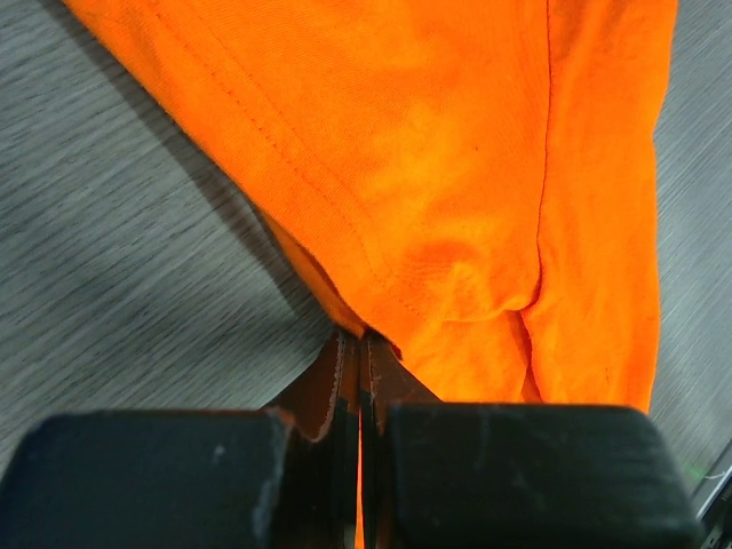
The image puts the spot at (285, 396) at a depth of 8 cm.
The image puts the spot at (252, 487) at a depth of 3 cm.
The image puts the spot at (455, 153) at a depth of 15 cm.
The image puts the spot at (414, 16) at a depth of 13 cm.
